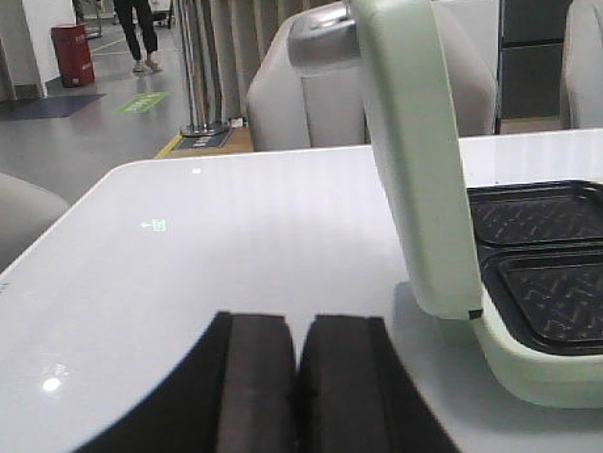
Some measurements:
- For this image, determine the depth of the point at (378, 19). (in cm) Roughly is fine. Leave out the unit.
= 28
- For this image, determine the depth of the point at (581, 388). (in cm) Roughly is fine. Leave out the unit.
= 34
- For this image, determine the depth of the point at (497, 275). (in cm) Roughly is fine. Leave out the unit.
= 42
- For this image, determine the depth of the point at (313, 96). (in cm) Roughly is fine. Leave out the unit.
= 134
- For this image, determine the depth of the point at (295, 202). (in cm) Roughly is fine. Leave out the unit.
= 74
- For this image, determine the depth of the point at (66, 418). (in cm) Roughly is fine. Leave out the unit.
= 42
